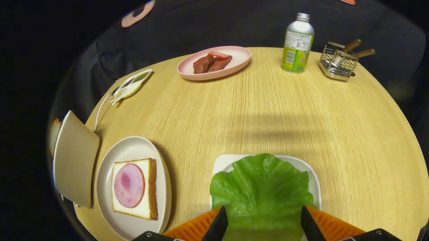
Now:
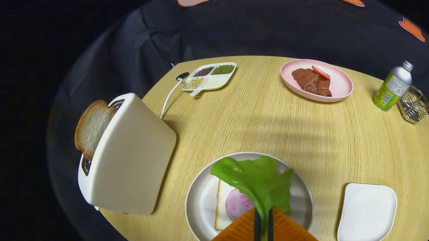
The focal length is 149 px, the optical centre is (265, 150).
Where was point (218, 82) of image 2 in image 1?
[133, 89]
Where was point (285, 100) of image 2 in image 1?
[177, 88]
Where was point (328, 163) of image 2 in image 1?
[202, 134]
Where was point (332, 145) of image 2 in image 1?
[210, 116]
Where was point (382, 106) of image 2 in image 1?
[290, 68]
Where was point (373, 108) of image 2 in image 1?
[279, 73]
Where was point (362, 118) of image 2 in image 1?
[259, 83]
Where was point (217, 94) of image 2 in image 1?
[131, 99]
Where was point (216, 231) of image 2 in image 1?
[117, 215]
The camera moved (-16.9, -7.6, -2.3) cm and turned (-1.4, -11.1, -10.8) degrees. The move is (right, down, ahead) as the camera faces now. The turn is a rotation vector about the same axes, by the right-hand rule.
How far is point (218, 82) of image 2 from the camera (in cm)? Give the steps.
Match in image 1: (133, 89)
Lens distortion: too large to triangulate
Estimated depth ≈ 36.5 cm
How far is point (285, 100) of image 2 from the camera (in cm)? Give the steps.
Match in image 1: (177, 88)
Lens distortion: too large to triangulate
Estimated depth ≈ 34.2 cm
